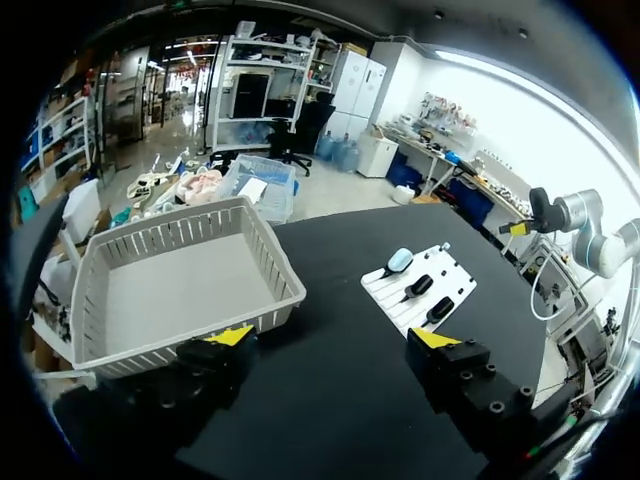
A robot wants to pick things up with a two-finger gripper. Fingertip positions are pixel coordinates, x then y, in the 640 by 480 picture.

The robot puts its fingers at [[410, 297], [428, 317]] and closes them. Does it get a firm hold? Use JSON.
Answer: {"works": false, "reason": "finger_hits_object"}

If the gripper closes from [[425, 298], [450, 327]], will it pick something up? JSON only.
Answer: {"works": true}

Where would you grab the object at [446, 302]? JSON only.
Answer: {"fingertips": [[425, 306], [442, 326]]}

